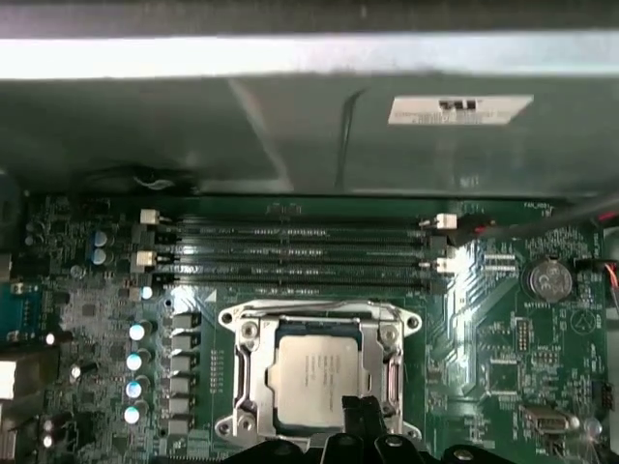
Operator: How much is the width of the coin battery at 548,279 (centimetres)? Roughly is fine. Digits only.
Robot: 2
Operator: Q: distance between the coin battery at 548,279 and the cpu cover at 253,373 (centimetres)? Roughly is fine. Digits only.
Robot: 15
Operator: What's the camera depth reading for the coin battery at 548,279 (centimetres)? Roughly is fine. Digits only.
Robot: 19
